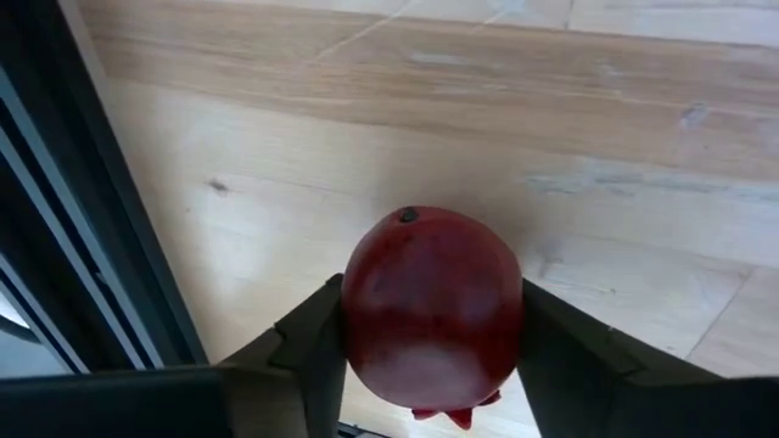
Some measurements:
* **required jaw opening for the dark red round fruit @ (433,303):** 1.6 in
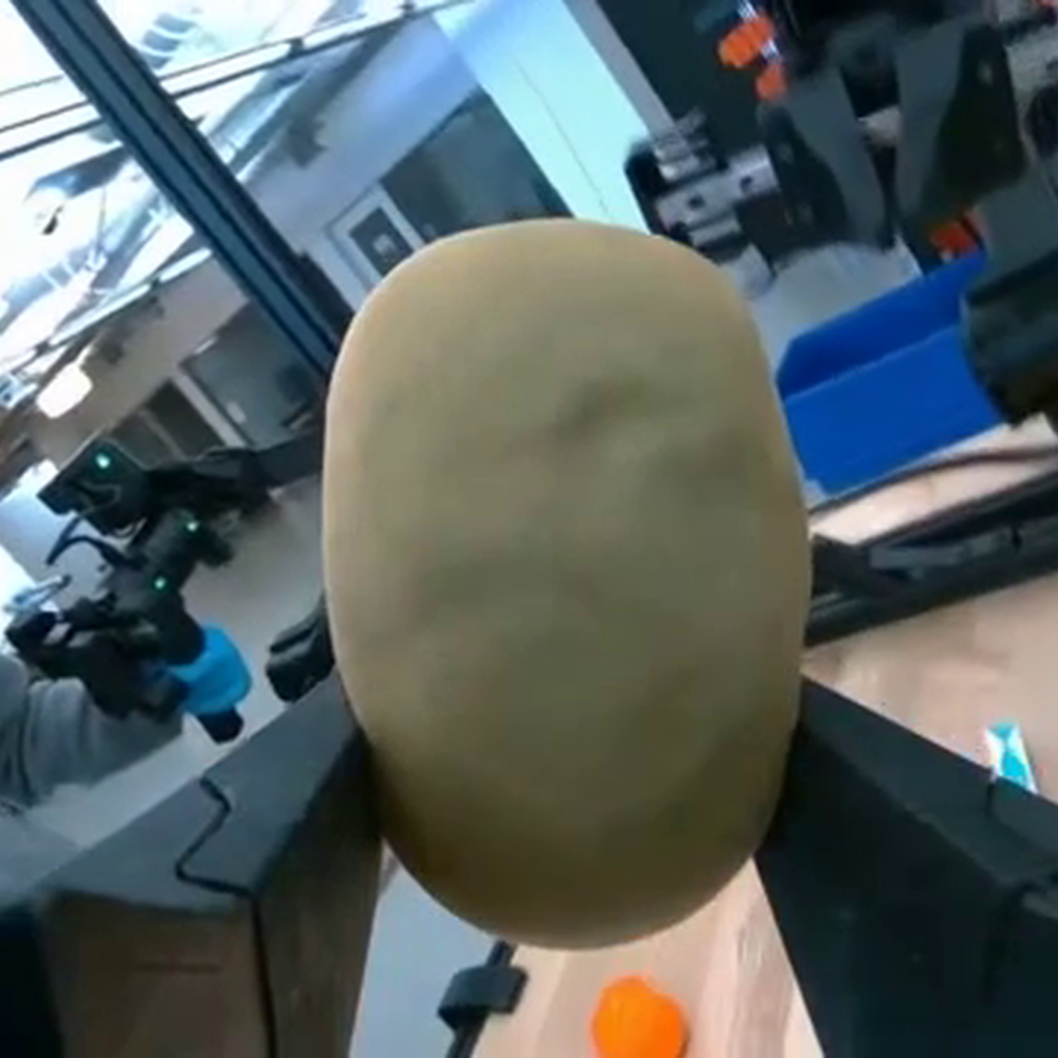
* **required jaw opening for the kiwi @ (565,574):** 1.7 in
